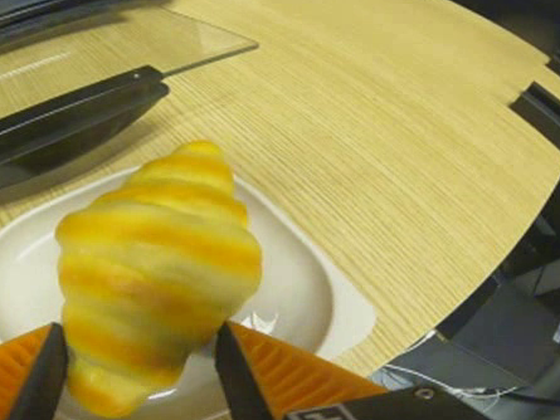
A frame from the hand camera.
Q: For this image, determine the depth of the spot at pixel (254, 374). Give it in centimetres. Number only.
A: 11.0
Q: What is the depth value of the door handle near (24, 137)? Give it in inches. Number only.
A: 6.2
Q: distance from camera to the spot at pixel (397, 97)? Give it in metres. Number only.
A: 0.309
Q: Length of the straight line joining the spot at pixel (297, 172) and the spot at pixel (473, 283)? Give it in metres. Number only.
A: 0.134
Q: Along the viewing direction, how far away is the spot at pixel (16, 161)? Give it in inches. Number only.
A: 6.3
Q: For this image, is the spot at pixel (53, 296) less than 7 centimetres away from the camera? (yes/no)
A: no
